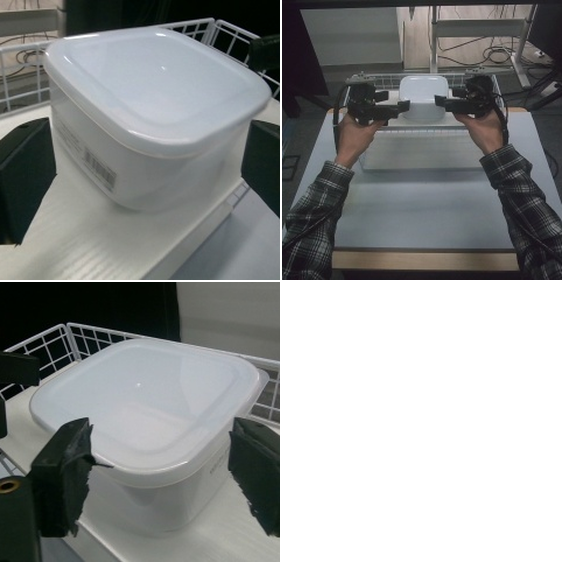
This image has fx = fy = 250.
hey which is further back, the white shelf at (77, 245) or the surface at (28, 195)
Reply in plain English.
The white shelf at (77, 245) is more distant.

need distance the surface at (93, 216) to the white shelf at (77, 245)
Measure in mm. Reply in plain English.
It comes to 19 mm.

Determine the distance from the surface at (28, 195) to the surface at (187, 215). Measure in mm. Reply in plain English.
About 103 mm apart.

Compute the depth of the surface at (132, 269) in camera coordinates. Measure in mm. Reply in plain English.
128 mm from the camera.

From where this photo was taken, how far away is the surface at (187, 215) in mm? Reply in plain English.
Looks like 158 mm.

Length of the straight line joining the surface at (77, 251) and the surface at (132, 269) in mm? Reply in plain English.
Around 30 mm.

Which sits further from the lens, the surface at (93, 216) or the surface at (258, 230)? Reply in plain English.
That would be the surface at (258, 230).

